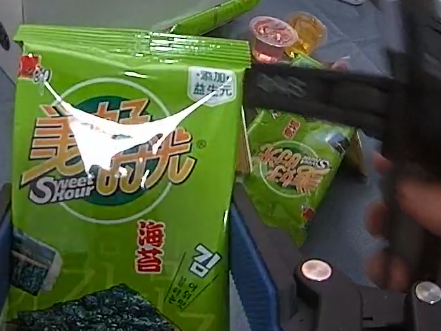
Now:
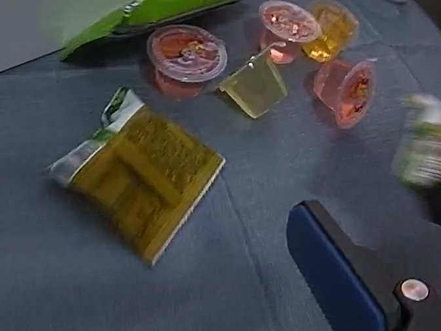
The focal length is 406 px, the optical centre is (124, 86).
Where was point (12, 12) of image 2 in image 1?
hidden
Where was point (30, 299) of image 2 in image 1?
hidden
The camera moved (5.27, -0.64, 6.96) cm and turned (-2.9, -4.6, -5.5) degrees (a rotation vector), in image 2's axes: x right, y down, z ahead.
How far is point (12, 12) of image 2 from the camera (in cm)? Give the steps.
Same point in image 1: hidden, so can't triangulate
Depth: about 21.9 cm
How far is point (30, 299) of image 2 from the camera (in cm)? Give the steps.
Same point in image 1: hidden, so can't triangulate
Depth: about 15.8 cm
